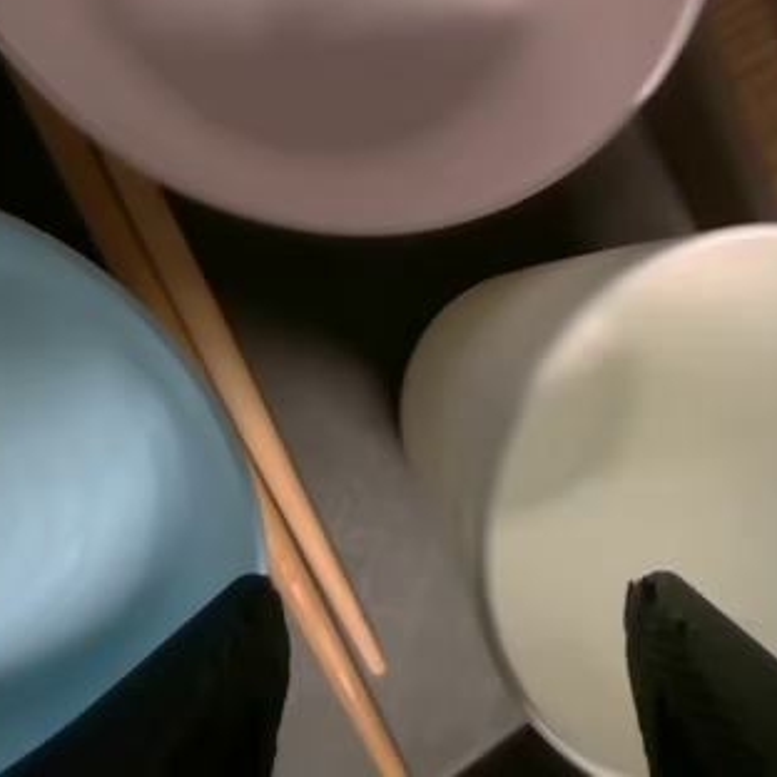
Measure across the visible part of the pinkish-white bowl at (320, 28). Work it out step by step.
Physical size ≈ 9.6 cm
Edges: (6, 57), (676, 57)
Size in pixels = 676 - 6 = 670 px
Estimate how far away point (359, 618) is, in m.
0.174
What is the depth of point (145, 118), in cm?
12.1
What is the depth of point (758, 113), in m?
0.191
